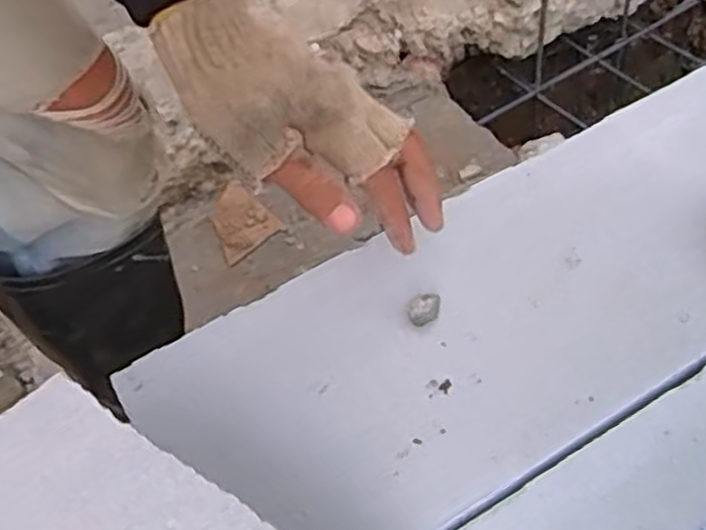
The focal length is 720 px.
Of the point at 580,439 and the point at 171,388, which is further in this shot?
the point at 171,388

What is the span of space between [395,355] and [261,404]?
89 mm

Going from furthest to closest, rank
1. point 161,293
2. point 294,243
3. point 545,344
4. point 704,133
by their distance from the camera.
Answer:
1. point 294,243
2. point 161,293
3. point 704,133
4. point 545,344

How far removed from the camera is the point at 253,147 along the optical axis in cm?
38.5

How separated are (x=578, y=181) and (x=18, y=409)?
0.38m

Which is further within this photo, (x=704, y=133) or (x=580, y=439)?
(x=704, y=133)

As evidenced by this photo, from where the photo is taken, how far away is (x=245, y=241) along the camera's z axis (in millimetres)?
1451

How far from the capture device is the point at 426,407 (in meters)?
0.45

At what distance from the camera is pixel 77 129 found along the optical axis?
493mm

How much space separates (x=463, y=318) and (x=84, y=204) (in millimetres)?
254

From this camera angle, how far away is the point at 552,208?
51.5cm

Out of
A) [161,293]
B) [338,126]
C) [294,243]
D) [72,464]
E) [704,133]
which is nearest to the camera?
[72,464]

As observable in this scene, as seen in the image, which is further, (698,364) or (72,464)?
(698,364)

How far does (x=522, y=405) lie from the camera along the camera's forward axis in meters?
0.44

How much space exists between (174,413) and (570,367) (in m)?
0.25

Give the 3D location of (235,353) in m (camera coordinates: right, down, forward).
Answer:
(-0.073, 0.060, 0.488)

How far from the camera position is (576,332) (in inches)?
18.26

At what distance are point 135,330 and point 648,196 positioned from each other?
45.3 centimetres

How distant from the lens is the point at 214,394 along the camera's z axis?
476mm

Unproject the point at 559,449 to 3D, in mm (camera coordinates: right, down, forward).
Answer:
(130, 116, 429)

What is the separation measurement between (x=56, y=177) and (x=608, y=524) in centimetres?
40.1

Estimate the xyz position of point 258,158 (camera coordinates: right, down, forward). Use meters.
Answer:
(-0.043, -0.051, 0.385)

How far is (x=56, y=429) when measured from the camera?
0.37 metres
